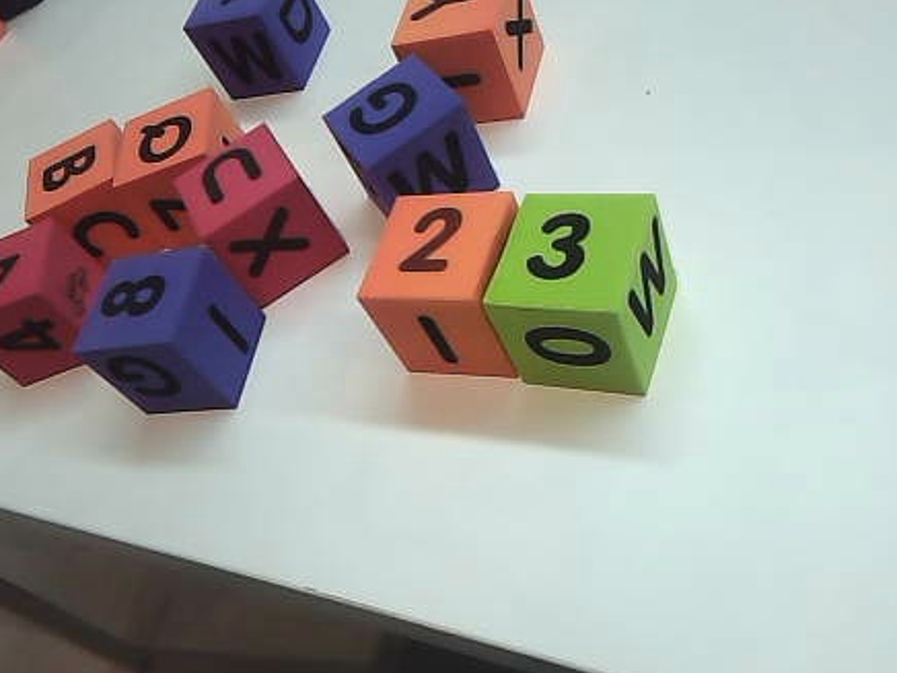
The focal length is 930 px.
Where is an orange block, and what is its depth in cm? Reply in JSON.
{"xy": [441, 243], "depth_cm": 34.4}
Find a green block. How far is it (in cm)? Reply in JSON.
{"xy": [583, 285], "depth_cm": 31.0}
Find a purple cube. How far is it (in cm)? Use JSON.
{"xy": [171, 330], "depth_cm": 37.2}
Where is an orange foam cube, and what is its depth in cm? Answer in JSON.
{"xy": [470, 25], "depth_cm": 41.3}
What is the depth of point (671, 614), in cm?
29.1
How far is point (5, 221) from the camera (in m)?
0.566
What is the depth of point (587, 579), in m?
0.307
